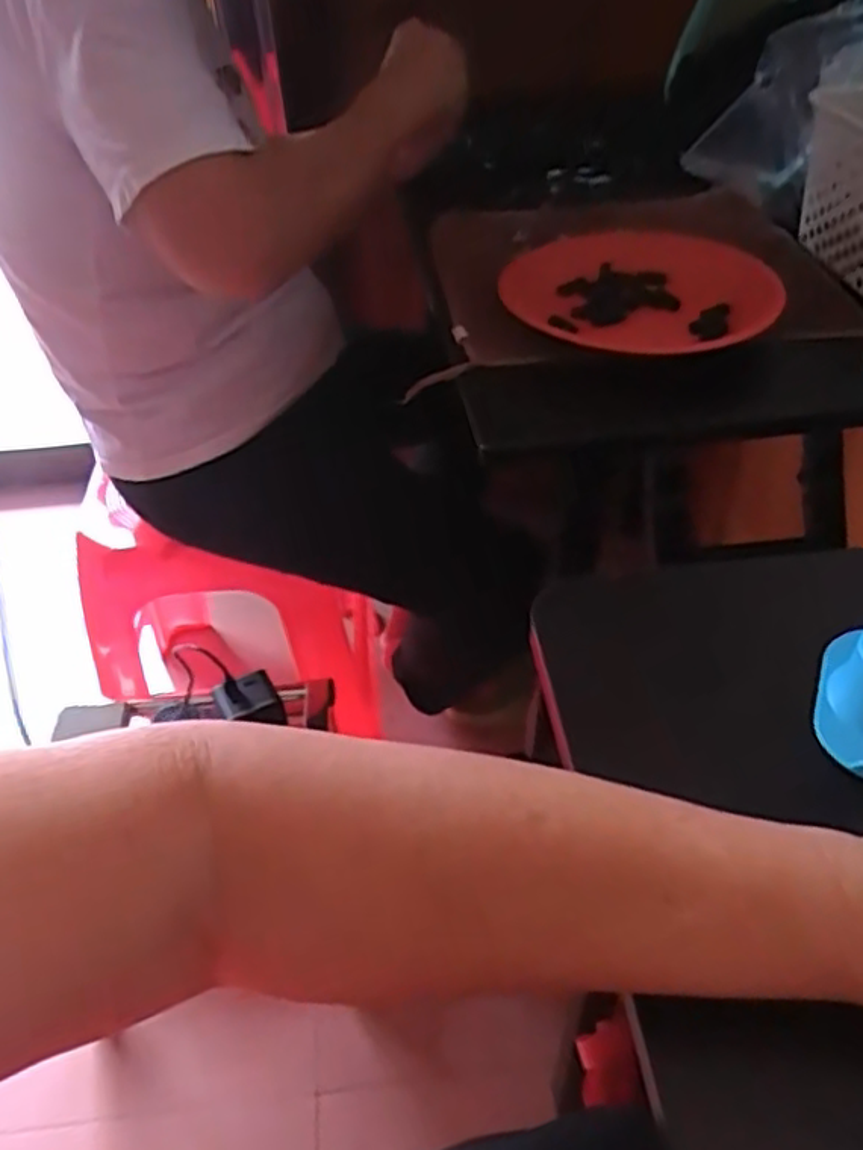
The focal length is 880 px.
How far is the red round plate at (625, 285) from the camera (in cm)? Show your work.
Edges: (497, 293), (785, 293)
True size: about 21.5 cm
Size in pixels = 785 - 497 = 288 px
Depth = focal length * true size / size in pixels = 880 * 21.5 / 288 = 65.7 cm
